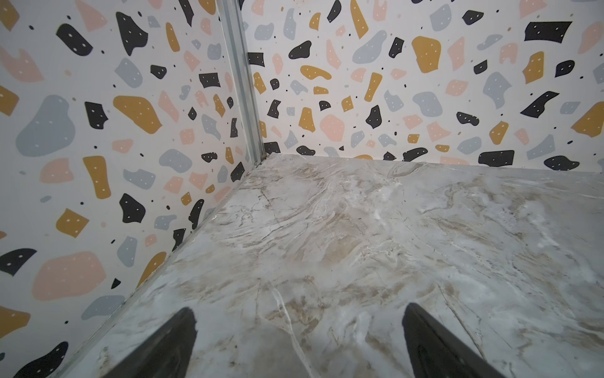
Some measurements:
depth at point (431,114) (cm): 42.4
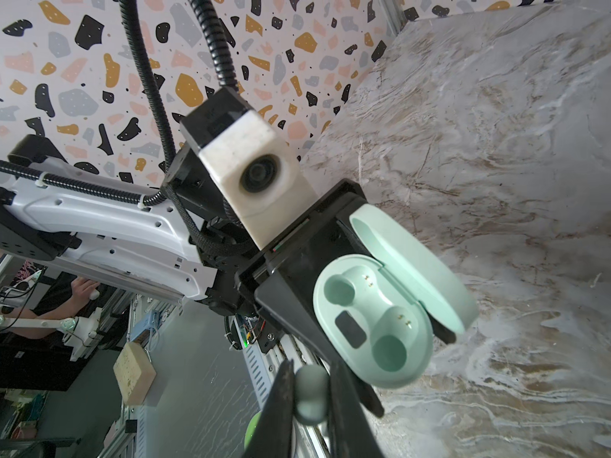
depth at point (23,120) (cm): 51.1
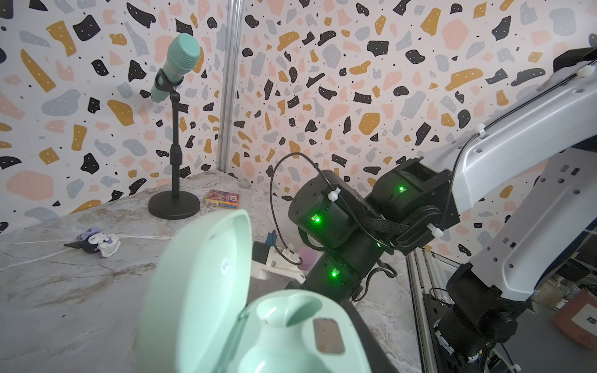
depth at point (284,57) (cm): 66.0
